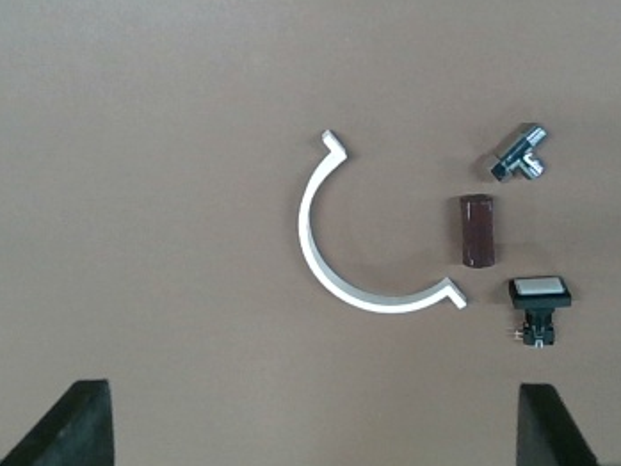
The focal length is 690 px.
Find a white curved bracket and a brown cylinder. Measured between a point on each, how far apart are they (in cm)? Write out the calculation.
White curved bracket: at (354, 296), depth ≈ 62.9 cm
Brown cylinder: at (477, 208), depth ≈ 60.0 cm
Offset in the image plane ≈ 13.4 cm
Depth offset = 62.9 - 60.0 = 2.9 cm
Total distance = √(offset in the image plane² + depth offset²) = √(13.4² + 2.9²) = 13.7 cm
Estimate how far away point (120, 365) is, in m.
0.668
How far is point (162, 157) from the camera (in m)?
0.630
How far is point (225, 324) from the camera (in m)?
0.656
